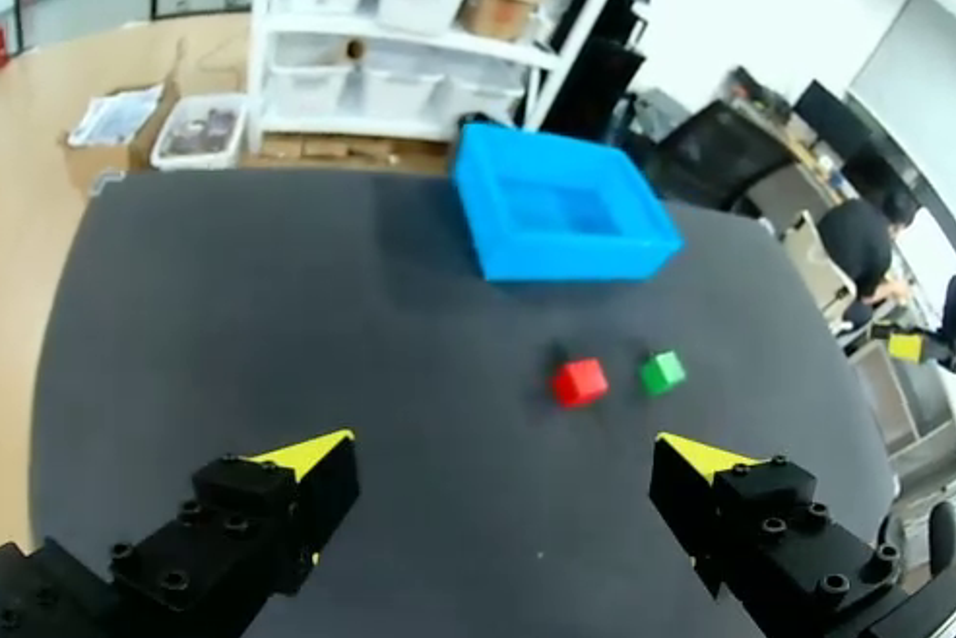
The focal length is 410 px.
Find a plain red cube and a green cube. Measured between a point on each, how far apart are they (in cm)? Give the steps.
Plain red cube: pixel (578, 384), depth ≈ 32.2 cm
Green cube: pixel (662, 371), depth ≈ 36.7 cm
Gap in the image plane ≈ 9.1 cm
Depth gap = 36.7 - 32.2 = 4.5 cm
Total distance = √(gap in the image plane² + depth gap²) = √(9.1² + 4.5²) = 10.2 cm
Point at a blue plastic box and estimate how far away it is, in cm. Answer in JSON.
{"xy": [557, 206], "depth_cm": 49.8}
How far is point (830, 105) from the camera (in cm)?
203.4
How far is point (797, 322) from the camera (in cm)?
59.9
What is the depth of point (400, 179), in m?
0.43
